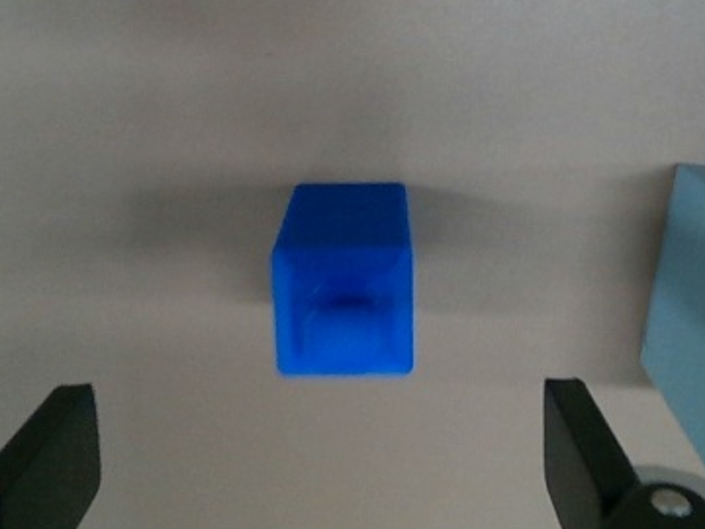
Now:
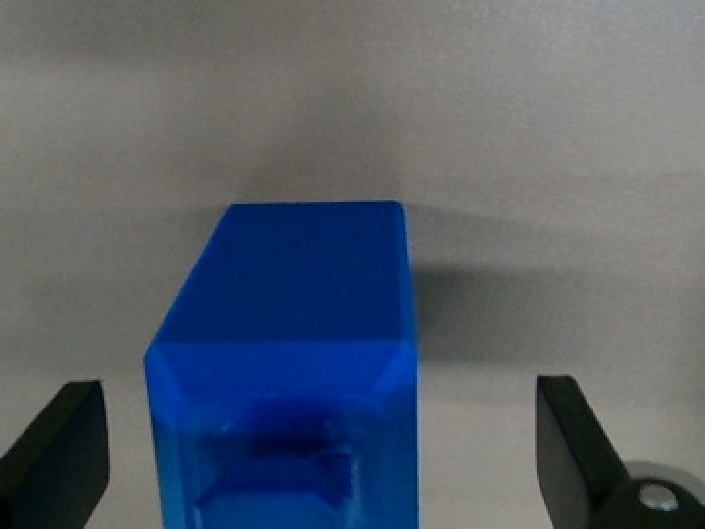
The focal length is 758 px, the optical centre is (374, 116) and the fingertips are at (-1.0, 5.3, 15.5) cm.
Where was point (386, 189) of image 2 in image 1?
[394, 173]
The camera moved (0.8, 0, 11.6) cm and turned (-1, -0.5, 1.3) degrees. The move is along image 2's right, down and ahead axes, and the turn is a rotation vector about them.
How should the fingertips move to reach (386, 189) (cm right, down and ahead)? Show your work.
In image 1: (394, 173)
Lens distortion: small, but the shift is too small to rely on once the turn is undone
Depth ≈ 19.0 cm
Right of the camera = (x - centre x) * depth / focal length = (386 - 374) * 19.0 / 758 = 0.3 cm
Down from the camera = (y - centre y) * depth / focal length = (189 - 116) * 19.0 / 758 = 1.8 cm
Offset = (right, down, depth) - fingertips = (0.3, 1.8, 19.0) - (-1.0, 5.3, 15.5) = (1.3, -3.5, 3.5) cm
If I closed now, would that point be between the fingertips? no
